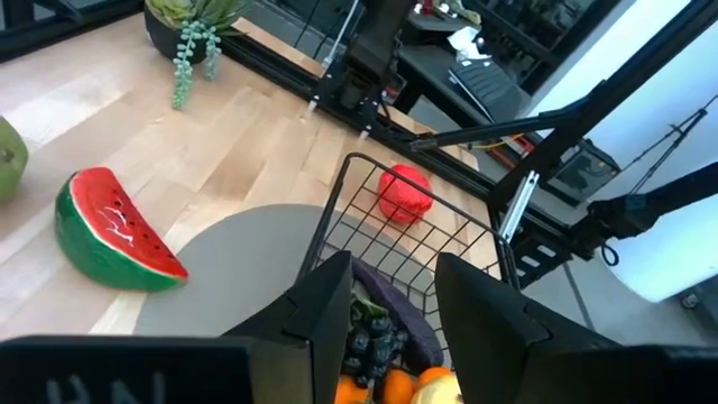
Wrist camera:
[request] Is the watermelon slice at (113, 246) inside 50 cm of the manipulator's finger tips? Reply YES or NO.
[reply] YES.
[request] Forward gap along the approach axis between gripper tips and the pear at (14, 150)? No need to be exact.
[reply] I'd say 8 in.
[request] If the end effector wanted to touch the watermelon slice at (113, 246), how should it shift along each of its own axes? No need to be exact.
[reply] It's 8 in to the left, 3 in down and 7 in forward.
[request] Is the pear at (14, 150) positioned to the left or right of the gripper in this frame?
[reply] Left, judging by the image.
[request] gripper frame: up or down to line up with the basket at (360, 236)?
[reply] For pointing at the basket at (360, 236), the required vertical shift in the tool frame is down.
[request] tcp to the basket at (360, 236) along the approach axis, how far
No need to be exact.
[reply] About 14 in, forward only.
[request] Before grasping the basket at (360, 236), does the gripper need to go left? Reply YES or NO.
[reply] YES.
